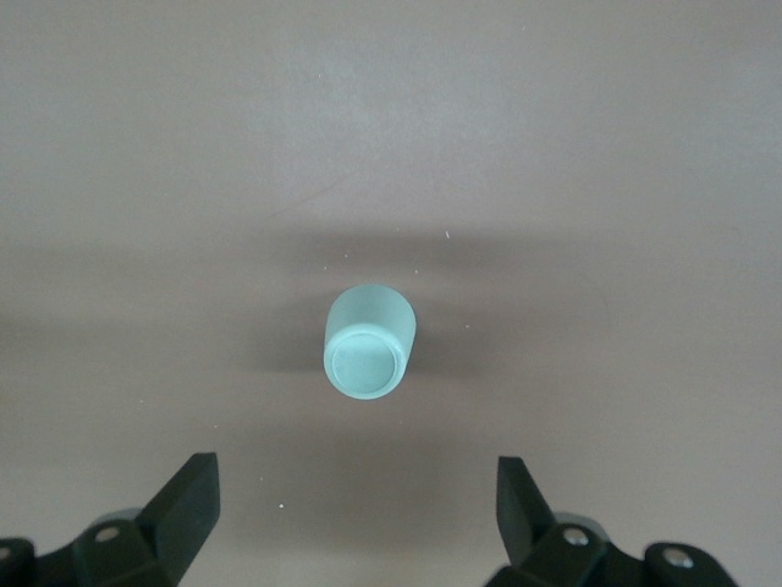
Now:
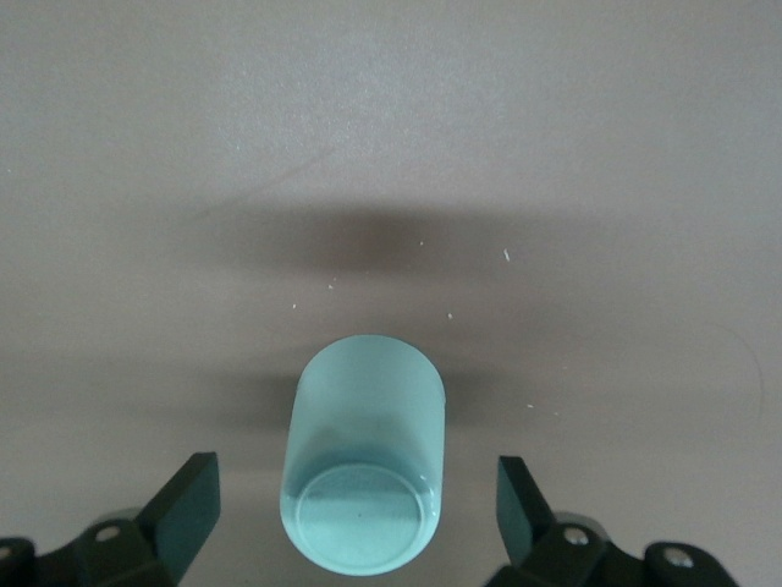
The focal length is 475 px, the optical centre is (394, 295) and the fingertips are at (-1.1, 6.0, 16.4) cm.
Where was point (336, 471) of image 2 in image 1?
[350, 335]
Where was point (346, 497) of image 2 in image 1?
[357, 353]
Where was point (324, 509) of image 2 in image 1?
[346, 360]
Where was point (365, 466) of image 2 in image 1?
[364, 331]
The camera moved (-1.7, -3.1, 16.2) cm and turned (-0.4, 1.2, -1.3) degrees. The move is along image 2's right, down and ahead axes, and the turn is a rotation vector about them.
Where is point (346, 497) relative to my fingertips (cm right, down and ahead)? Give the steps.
Same point in image 1: (357, 353)
Lens distortion: small
Without the rotation = (357, 353) rotated by (0.4, -1.2, 1.3) degrees = (346, 349)
Disparity in y = 349 - 497 = -148 px
Pixels from centre = 349 - 295 = 54 px
Depth = (focal length × move down - pixels from centre × move ahead) / disparity = (475 × (-3.1) - 54 × 16.2) / (-148) = (-1472.5 - 874.8) / (-148) = -2347.3 / (-148) = 15.9 cm
Right of the camera = (x - centre x) × depth / focal length = (346 - 394) × 15.9 / 475 = -1.6 cm
Down from the camera = (y - centre y) × depth / focal length = (497 - 295) × 15.9 / 475 = 6.8 cm
From the fingertips = (right, down, depth) - fingertips = (-1.6, 6.8, 15.9) - (-1.1, 6.0, 16.4) = (-0.5, 0.8, -0.5) cm
Is that point where the fingertips would close? yes
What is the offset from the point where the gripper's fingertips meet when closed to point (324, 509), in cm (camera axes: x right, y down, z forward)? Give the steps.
Same point in image 1: (346, 360)
Lens distortion: small
Without the rotation = (346, 360) rotated by (0.4, -1.2, 1.3) degrees = (335, 356)
Disparity in y = 356 - 509 = -153 px
Pixels from centre = 356 - 295 = 61 px
Depth = (focal length × move down - pixels from centre × move ahead) / disparity = (475 × (-3.1) - 61 × 16.2) / (-153) = (-1472.5 - 988.2) / (-153) = -2460.7 / (-153) = 16.1 cm
Right of the camera = (x - centre x) × depth / focal length = (324 - 394) × 16.1 / 475 = -2.4 cm
Down from the camera = (y - centre y) × depth / focal length = (509 - 295) × 16.1 / 475 = 7.3 cm
From the fingertips = (right, down, depth) - fingertips = (-2.4, 7.3, 16.1) - (-1.1, 6.0, 16.4) = (-1.3, 1.3, -0.3) cm
Is that point where the fingertips would close? maybe
